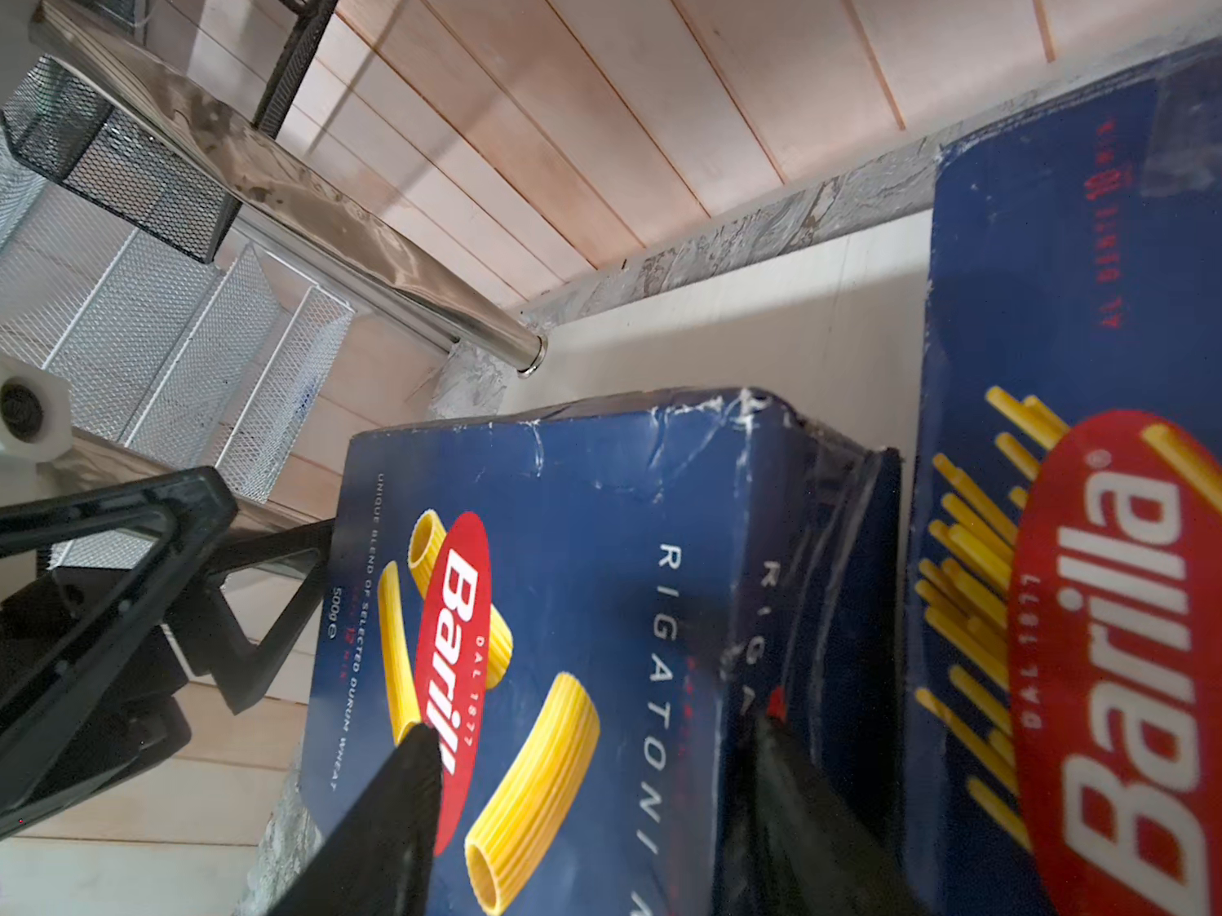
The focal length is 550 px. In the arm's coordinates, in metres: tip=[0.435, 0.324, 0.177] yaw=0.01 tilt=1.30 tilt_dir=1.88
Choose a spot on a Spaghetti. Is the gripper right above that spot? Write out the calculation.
Spaghetti: at (1151, 384)
Spot straight below the gripper: (603, 756)
Error right in the image ≈ 0.097 m
Error up in the image ≈ 0.047 m
Image right, in the arm's axes = (cos(yaw), sin(yaw)) = (cos(0.01), sin(0.01)) = (1.000, 0.010)
Image up, in the arm's axes = (-sin(yaw), cos(yaw)) = (-0.010, 1.000)
Move = error right * image right + error up * image up = 0.097 * (1.000, 0.010) + 0.047 * (-0.010, 1.000) = (0.097, 0.048) m
Goal = tip + move = (0.435, 0.324) + (0.097, 0.048) = (0.532, 0.372) m
Length of the move = sqrt(0.097^2 + 0.048^2) = 0.108 m
Lined up (within 0.02 m)? 0.108 >= 0.02, so no
